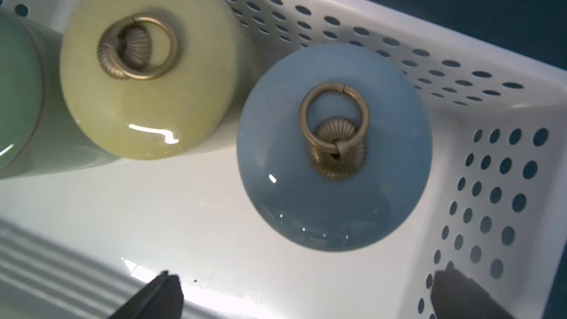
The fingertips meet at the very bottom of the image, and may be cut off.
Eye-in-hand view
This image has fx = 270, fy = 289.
Input: From the wrist camera view, how far is the blue tea canister seen at (335,147) from the fingertips?
A. 4.9 centimetres
B. 9.9 centimetres
C. 2.4 centimetres
Output: A.
